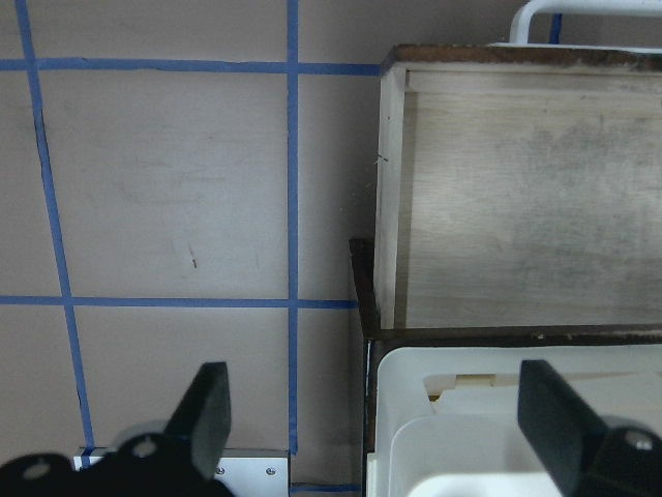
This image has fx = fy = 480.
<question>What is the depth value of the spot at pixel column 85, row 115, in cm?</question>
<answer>45.4 centimetres</answer>
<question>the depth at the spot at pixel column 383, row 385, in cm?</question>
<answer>29.1 centimetres</answer>
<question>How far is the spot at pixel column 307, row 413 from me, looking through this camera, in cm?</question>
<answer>55.9 centimetres</answer>
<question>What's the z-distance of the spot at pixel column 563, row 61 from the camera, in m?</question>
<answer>0.273 metres</answer>
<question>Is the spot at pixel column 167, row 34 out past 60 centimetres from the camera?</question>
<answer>Nope</answer>
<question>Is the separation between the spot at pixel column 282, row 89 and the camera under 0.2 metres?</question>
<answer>Nope</answer>
